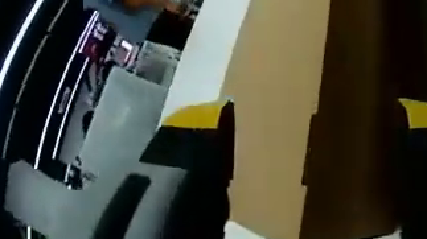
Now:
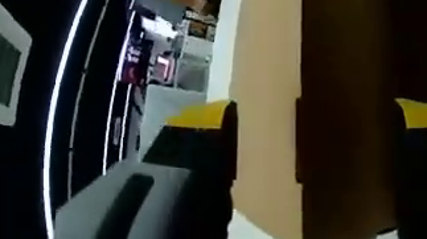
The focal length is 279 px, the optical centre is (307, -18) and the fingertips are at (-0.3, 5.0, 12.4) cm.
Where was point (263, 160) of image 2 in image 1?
[267, 162]
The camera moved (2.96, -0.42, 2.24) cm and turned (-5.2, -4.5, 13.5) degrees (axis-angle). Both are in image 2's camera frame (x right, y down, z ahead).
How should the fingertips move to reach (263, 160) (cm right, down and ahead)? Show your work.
Match in image 1: (267, 162)
Lens distortion: too large to triangulate
Estimated depth ≈ 13.9 cm
Right of the camera ≈ -2.6 cm
Down from the camera ≈ 10.6 cm
From the fingertips = (right, down, depth) − fingertips = (-2.6, 10.6, 13.9) − (-0.3, 5.0, 12.4) = (-2.3, 5.6, 1.5) cm
Would the fingertips close on that exact spot? no
